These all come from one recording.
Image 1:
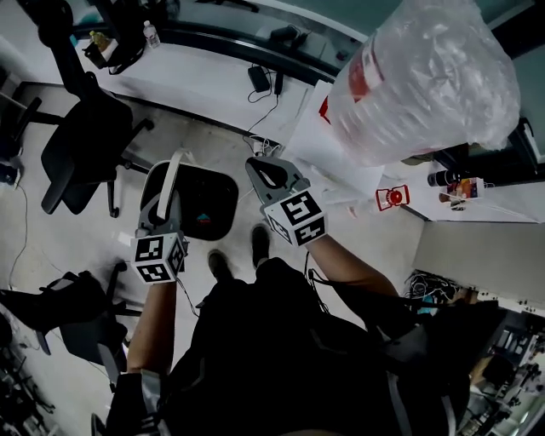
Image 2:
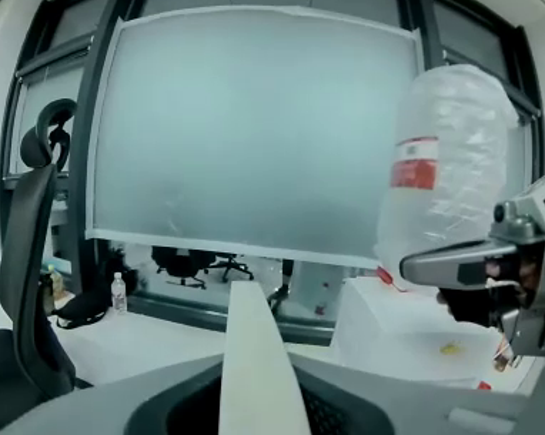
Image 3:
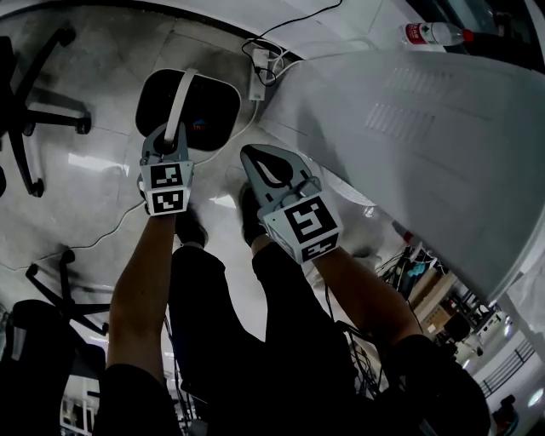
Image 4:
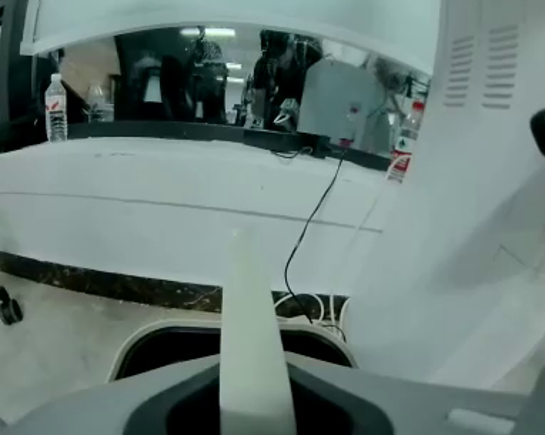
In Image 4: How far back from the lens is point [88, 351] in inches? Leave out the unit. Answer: 12.6
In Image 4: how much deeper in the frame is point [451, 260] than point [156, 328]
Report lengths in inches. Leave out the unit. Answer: 1.4
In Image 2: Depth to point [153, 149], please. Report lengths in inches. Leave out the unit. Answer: 37.2
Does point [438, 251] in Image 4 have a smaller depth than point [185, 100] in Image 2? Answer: Yep.
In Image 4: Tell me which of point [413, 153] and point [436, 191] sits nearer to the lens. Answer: point [436, 191]
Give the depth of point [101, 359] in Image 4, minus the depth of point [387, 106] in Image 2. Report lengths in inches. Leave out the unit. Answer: -23.6
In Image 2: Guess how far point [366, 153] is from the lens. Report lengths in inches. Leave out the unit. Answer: 36.7
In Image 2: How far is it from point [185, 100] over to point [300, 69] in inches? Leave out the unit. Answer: 21.3
